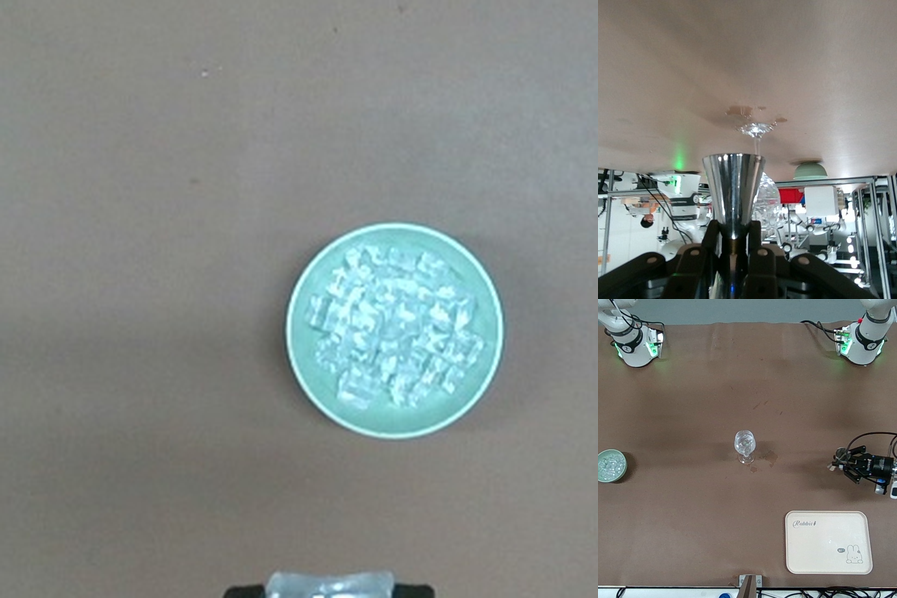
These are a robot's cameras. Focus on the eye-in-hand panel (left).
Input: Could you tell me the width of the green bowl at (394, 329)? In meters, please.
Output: ~0.138 m
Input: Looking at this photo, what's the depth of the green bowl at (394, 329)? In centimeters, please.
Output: ~55.1 cm
